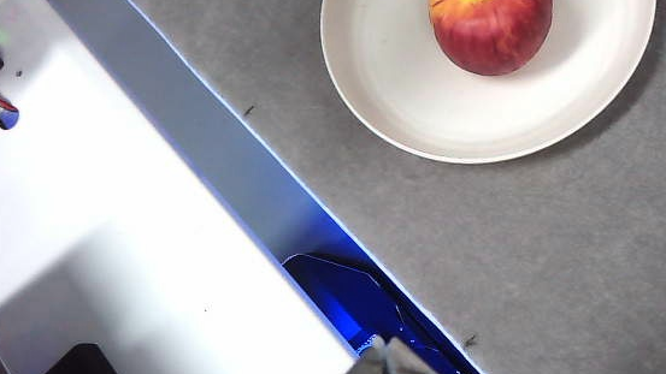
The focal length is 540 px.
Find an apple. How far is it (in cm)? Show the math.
Pixel: (490, 10)
Opposite edges: (431, 20), (550, 20)
Size in the image = 550 - 431 = 119 px
Actual size ~ 6.5 cm
Distance from the camera = focal length * actual size / size in the image = 540 * 6.5 / 119 = 29.5 cm
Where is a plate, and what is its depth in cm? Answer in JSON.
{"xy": [442, 112], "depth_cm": 34.9}
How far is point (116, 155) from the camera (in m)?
0.40
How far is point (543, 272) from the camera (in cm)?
32.2
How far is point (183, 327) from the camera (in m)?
0.37
